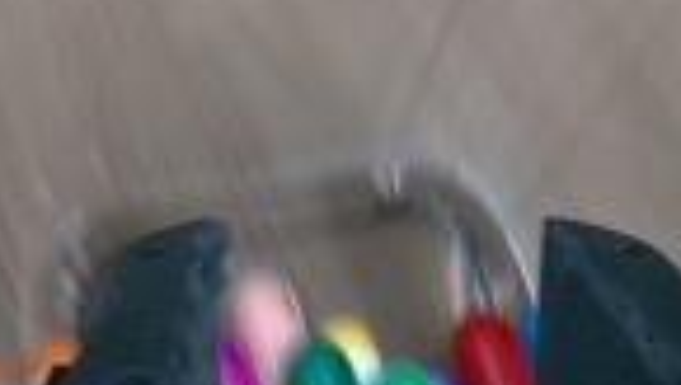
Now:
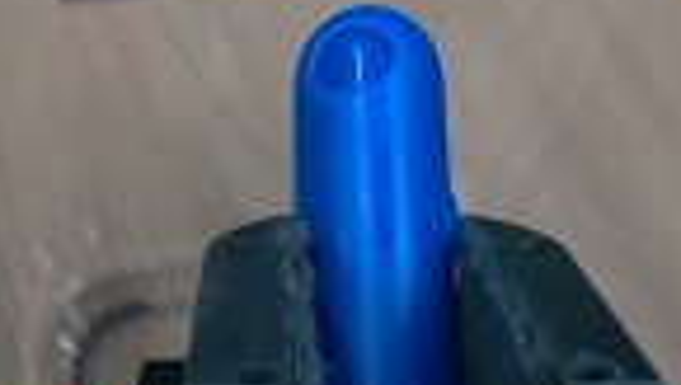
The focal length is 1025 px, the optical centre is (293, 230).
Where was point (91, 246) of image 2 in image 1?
[96, 176]
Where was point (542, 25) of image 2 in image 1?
out of view
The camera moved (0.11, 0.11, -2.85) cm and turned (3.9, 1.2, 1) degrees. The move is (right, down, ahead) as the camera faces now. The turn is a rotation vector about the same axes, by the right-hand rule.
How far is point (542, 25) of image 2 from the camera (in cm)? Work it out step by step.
Match in image 1: out of view, so can't triangulate
Depth ≈ 23.0 cm
